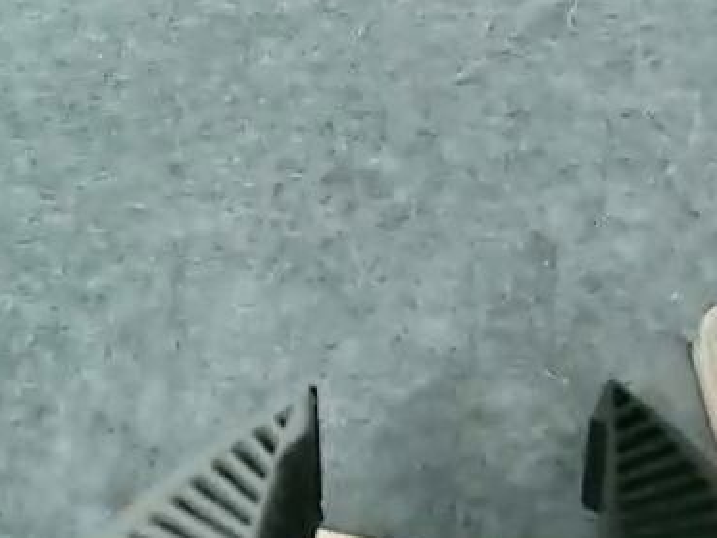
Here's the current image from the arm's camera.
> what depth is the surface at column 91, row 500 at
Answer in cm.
18.2 centimetres
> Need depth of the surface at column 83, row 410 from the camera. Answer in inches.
7.4 inches
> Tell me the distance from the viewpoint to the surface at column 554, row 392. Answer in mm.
192 millimetres
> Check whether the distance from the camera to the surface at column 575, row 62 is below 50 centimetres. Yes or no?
yes
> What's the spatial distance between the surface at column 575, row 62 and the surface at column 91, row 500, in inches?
6.3 inches
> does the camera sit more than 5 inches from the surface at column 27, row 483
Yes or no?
yes
